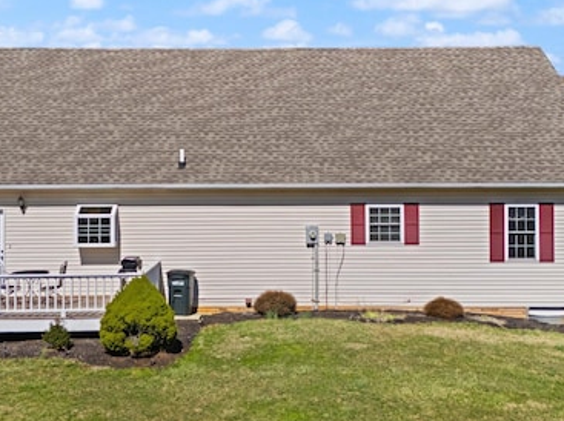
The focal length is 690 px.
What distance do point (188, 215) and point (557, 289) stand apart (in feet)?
28.6

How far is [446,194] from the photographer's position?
16.2m

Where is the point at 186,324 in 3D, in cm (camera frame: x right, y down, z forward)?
(-199, 238, 1435)

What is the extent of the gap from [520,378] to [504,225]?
5.82 metres

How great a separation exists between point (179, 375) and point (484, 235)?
336 inches

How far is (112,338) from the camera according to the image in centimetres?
1182

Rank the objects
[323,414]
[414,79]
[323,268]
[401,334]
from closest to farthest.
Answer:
[323,414]
[401,334]
[323,268]
[414,79]

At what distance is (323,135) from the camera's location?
17251mm

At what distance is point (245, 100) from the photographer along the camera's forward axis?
18413 mm

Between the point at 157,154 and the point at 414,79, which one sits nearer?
the point at 157,154

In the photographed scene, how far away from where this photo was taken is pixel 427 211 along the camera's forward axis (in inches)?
641

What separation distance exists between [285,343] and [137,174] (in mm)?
5577

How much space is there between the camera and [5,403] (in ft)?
32.1

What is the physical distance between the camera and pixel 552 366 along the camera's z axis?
39.6 feet

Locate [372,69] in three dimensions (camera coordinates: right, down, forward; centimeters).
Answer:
(258, -403, 1985)

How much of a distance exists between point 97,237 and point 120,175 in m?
1.49

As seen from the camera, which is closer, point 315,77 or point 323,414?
point 323,414

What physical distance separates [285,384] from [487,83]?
12122 mm

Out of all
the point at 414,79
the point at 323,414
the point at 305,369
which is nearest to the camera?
the point at 323,414

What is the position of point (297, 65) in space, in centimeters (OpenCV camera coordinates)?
(44, -422, 2001)

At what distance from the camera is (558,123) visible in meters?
17.8

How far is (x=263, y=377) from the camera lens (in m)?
10.9

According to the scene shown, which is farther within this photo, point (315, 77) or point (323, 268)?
point (315, 77)
